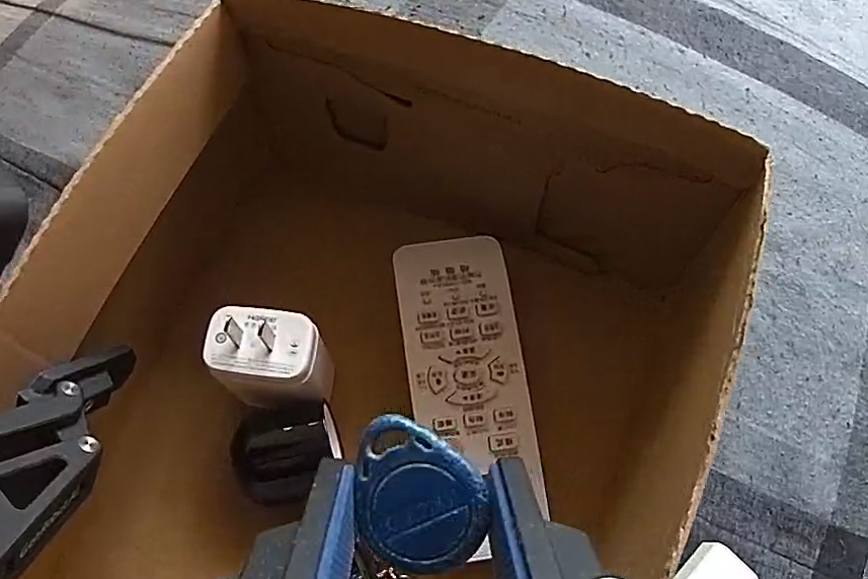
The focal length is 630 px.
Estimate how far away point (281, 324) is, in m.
0.227
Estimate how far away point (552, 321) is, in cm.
27.5
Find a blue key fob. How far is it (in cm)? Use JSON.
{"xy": [419, 498], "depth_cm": 11.5}
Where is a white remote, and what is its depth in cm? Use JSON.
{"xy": [464, 351], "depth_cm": 24.9}
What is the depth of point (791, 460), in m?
0.246
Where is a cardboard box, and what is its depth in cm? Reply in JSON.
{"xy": [301, 141], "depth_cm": 28.8}
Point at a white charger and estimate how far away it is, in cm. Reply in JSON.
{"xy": [267, 356], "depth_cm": 22.2}
